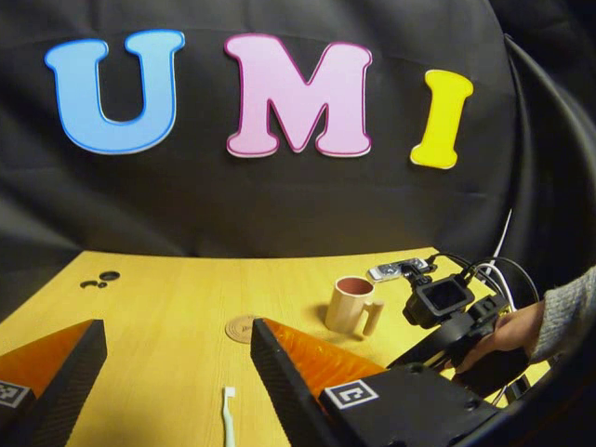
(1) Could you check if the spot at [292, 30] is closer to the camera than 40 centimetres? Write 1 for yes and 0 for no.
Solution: 0
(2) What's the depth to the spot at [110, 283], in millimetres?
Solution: 575 millimetres
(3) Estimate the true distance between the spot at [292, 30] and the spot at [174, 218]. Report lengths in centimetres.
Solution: 61.0 centimetres
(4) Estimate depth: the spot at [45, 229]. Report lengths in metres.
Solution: 0.584 metres
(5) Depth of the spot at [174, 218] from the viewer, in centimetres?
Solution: 70.7 centimetres
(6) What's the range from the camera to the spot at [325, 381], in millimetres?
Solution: 103 millimetres
